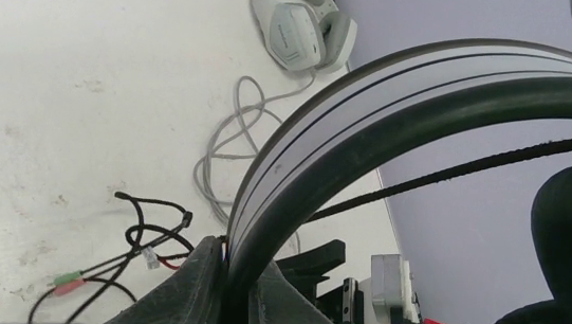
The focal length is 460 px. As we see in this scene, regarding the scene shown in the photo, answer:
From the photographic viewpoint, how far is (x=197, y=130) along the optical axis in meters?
0.672

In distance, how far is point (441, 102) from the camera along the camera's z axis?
8.7 cm

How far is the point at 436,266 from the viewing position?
2.953 ft

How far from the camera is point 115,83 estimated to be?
61.1 cm

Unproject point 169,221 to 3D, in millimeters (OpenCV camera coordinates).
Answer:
(-158, 81, 605)

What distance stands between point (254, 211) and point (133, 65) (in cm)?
58.8

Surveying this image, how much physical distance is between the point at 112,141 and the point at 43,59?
0.129 m

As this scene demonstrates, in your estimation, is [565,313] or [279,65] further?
[279,65]

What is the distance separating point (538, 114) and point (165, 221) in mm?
563

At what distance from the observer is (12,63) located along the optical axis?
1.746 ft

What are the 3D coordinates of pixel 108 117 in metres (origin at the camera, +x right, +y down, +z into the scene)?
(-0.234, -0.059, 0.591)

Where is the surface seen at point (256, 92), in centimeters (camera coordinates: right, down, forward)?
(-5.0, -11.3, 76.3)

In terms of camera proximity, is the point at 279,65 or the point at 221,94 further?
the point at 279,65

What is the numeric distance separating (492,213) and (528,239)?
0.070m

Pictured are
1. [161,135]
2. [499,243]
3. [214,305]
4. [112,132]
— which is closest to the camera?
[214,305]

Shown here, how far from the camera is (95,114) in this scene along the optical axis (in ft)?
1.904

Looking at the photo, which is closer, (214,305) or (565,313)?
(214,305)

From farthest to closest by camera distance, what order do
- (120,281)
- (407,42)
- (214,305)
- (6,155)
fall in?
(407,42), (120,281), (6,155), (214,305)

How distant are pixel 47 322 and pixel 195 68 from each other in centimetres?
40.9

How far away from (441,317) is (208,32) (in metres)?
0.686

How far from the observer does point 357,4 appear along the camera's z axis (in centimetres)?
97.9

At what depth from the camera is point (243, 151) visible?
28.17 inches

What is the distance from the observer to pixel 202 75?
70.5 centimetres
